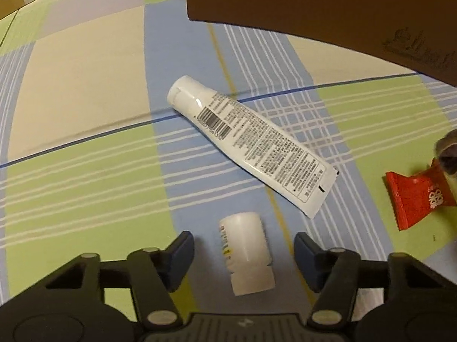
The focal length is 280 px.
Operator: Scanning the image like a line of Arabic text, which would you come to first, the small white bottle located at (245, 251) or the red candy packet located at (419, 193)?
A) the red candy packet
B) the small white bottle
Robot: A) the red candy packet
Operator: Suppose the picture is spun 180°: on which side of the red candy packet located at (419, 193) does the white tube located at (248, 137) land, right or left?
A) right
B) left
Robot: A) right
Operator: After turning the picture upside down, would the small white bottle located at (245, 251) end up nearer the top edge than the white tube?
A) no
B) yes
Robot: B) yes
